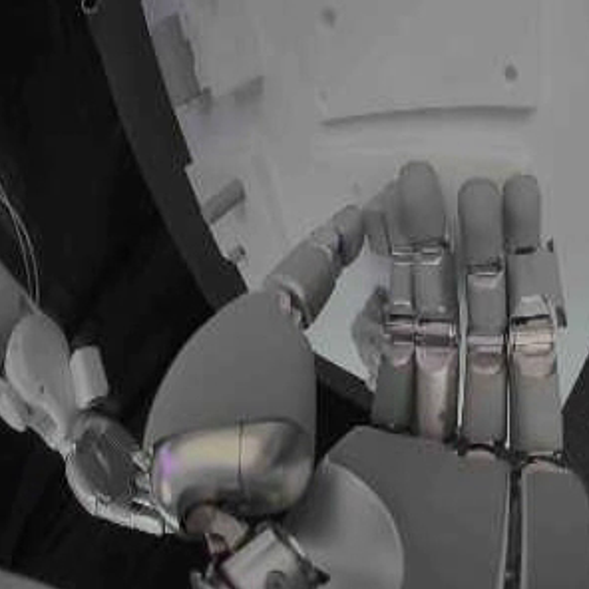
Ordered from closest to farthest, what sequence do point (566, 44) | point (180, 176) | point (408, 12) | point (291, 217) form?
point (566, 44) → point (408, 12) → point (291, 217) → point (180, 176)

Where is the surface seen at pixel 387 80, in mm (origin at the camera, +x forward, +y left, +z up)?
(94, -35, 71)

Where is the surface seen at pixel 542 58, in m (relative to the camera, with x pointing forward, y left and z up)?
(0.051, -0.079, 0.066)

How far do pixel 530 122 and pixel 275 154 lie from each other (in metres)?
0.155

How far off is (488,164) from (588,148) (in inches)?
1.61

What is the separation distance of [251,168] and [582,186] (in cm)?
19.8

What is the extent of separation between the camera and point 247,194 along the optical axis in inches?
8.45

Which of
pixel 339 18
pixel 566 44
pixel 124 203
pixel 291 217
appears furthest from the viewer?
pixel 124 203

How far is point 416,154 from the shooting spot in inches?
4.05

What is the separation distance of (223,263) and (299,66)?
30.0cm

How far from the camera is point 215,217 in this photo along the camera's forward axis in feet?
0.673

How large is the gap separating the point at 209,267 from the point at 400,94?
42.7 centimetres

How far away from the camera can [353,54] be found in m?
0.099

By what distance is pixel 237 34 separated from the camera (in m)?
0.135

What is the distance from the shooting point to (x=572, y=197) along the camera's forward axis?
65mm

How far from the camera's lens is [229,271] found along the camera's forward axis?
40.1cm

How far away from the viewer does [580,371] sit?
0.312 ft

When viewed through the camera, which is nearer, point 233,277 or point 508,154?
point 508,154

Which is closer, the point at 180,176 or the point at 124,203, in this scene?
the point at 180,176

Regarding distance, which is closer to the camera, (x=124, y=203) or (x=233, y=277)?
(x=233, y=277)

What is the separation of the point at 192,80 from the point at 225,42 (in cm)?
6.4

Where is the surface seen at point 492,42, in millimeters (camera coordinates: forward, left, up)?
(58, -61, 69)

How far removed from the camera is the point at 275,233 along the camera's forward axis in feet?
0.724
